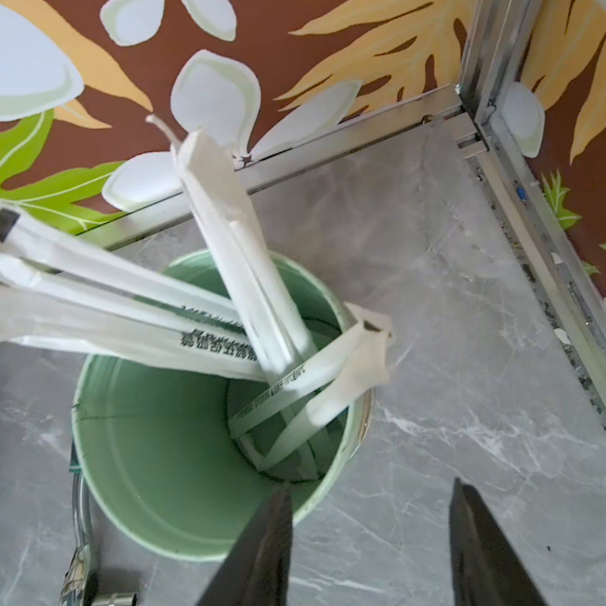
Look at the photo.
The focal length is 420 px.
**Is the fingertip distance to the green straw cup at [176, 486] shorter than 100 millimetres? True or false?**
false

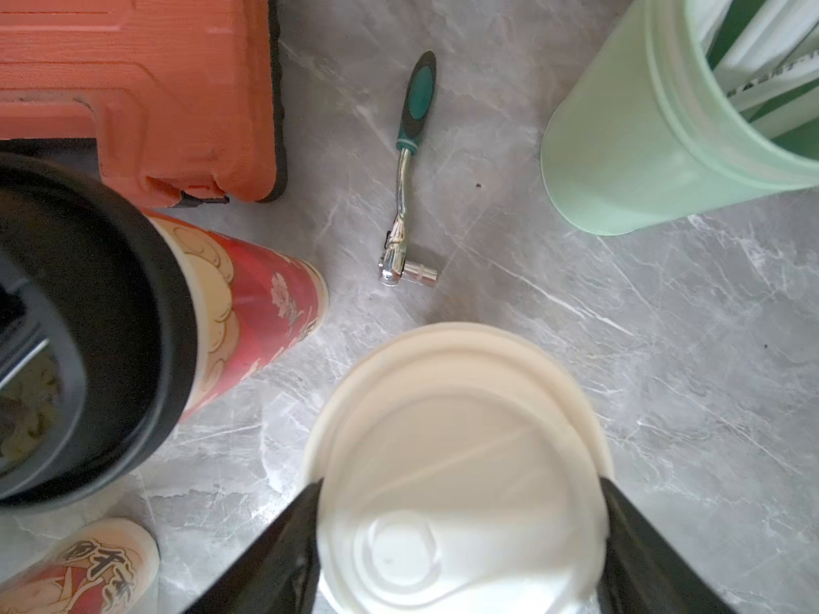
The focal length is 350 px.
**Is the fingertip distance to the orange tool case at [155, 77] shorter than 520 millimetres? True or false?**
true

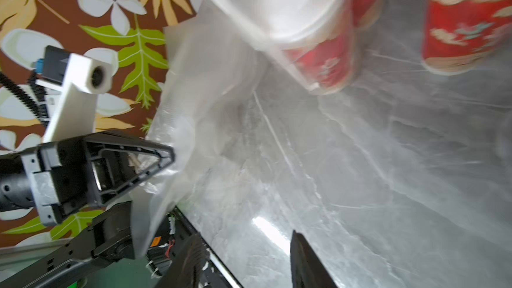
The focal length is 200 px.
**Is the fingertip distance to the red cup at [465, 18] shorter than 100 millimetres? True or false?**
false

